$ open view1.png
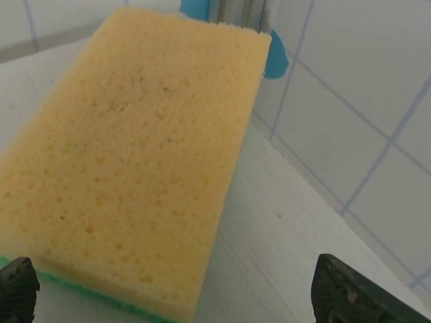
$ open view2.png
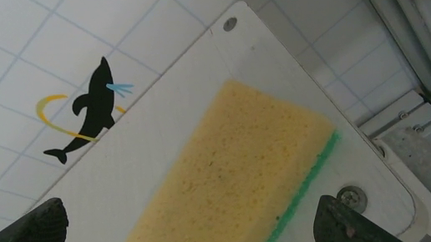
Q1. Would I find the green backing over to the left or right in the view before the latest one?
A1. left

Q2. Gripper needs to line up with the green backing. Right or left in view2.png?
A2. right

